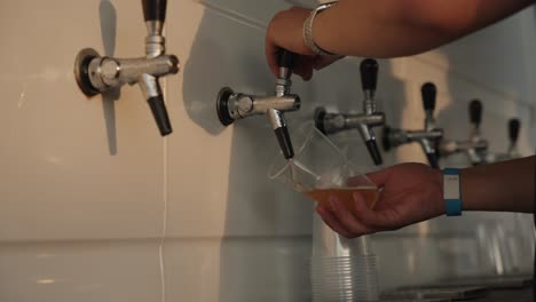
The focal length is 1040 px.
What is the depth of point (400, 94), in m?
1.61
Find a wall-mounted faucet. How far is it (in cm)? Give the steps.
Pixel: (265, 104)
Edge pixels: (220, 120), (294, 94)
Size in pixels = sqrt((294 - 220)^2 + (120 - 94)^2) = 78 px
Physical size ≈ 9.0 cm
Distance from the camera = focal length * physical size / size in pixels = 1040 * 9.0 / 78 = 120.0 cm
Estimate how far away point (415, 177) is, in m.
1.23
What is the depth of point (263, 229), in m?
1.26
